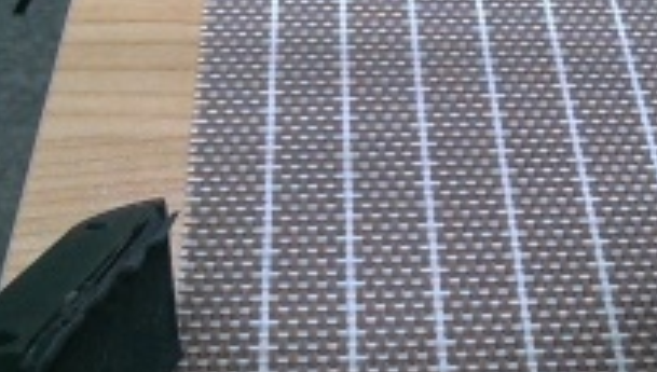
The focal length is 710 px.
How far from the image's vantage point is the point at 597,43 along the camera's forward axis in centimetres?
12.6

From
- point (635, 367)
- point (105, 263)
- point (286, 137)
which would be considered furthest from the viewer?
point (286, 137)

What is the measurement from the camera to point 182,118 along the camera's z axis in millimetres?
123

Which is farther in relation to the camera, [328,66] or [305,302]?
[328,66]

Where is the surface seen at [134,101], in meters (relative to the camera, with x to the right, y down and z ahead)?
(-0.033, -0.014, 0.125)

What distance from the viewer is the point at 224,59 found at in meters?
0.128

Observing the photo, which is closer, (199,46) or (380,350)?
(380,350)

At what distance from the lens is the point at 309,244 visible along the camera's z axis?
110mm

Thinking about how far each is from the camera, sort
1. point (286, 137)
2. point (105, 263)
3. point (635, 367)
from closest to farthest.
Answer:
point (105, 263) → point (635, 367) → point (286, 137)

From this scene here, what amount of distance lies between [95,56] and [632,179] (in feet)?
0.315

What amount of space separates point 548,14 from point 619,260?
50 mm

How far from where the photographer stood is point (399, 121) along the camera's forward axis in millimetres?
120

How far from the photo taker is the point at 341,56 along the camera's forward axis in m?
0.127

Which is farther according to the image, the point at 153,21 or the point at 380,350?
the point at 153,21

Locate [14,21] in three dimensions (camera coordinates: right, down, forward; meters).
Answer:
(-0.414, -0.218, 0.969)

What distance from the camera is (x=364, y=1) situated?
13.3 centimetres

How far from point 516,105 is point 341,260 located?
4.1 cm

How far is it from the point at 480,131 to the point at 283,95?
3.5 centimetres

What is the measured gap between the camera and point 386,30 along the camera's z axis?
0.425 ft

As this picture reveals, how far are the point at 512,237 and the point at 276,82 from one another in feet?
0.161

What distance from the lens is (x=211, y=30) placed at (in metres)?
0.132

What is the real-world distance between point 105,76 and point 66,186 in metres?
0.022

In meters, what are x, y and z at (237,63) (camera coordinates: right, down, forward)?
(-0.016, -0.022, 0.128)
